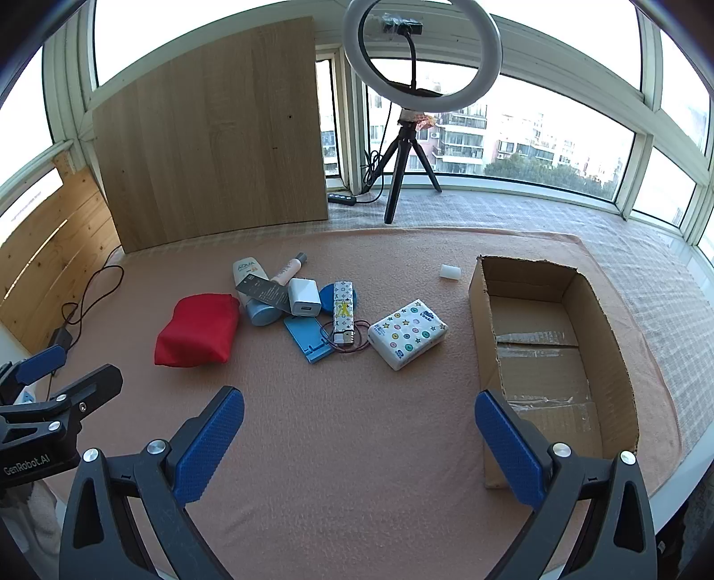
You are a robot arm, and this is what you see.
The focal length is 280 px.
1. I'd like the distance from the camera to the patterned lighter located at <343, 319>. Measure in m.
Approximately 0.323 metres.
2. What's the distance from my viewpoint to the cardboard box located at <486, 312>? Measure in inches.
Around 10.4 inches.
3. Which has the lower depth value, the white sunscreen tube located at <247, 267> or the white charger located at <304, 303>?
It looks like the white charger is nearer.
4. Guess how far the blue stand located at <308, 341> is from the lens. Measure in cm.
Roughly 32.0 centimetres from the viewpoint.
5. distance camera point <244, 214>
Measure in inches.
19.5 inches or so.
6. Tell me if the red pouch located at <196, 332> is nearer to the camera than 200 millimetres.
no
